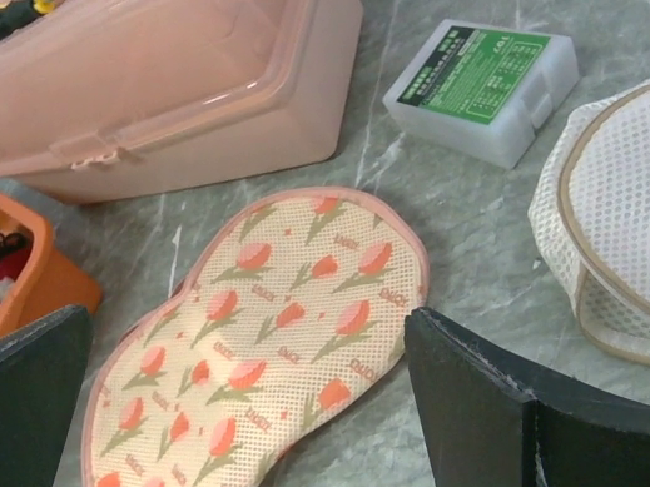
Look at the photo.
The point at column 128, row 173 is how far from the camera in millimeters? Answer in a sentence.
From where the picture was taken, the point at column 128, row 173 is about 527 mm away.

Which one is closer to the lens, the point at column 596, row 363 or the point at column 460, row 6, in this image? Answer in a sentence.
Looking at the point at column 596, row 363 and the point at column 460, row 6, the camera sits closer to the point at column 596, row 363.

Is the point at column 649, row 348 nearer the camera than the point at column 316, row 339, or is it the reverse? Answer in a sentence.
Comparing the point at column 649, row 348 and the point at column 316, row 339, the smaller distance from the camera belongs to the point at column 649, row 348.

